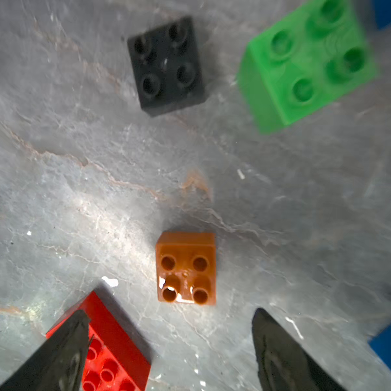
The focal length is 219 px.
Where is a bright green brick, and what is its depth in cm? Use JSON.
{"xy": [307, 64], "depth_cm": 7.5}
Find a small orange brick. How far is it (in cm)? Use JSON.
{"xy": [185, 267], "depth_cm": 11.4}
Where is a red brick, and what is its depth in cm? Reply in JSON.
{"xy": [114, 355], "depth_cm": 13.2}
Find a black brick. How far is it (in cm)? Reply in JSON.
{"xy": [167, 64], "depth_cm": 10.0}
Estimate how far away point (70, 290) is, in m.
0.153
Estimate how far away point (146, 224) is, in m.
0.136
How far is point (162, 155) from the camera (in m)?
0.128
